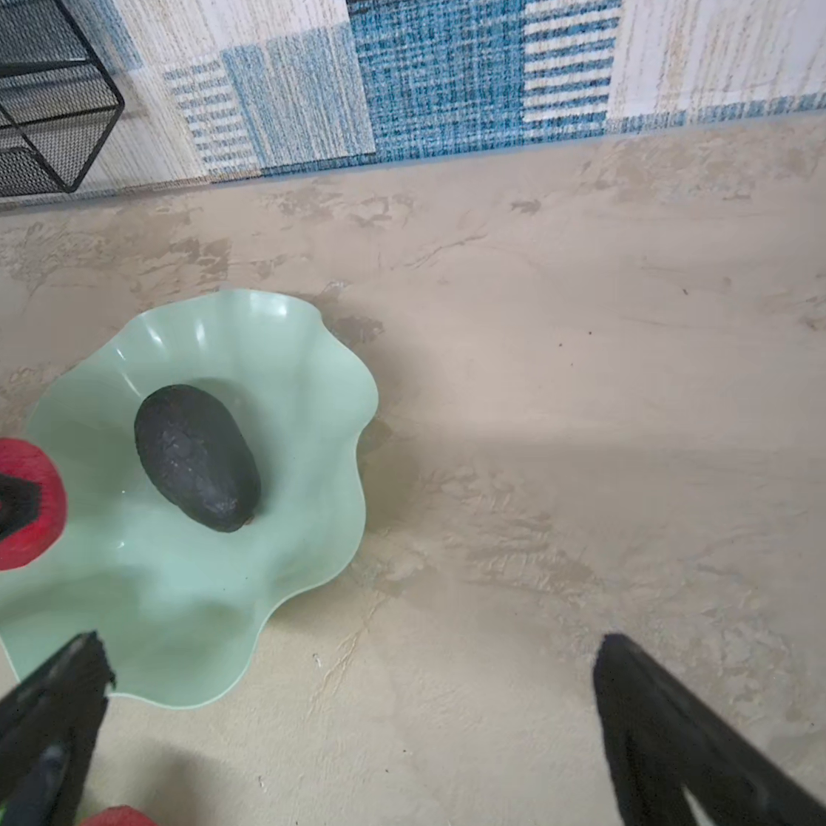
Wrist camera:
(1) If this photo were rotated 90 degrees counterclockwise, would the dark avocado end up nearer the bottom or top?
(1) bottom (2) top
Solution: 1
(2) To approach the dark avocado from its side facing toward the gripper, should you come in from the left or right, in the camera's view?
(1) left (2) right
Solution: 2
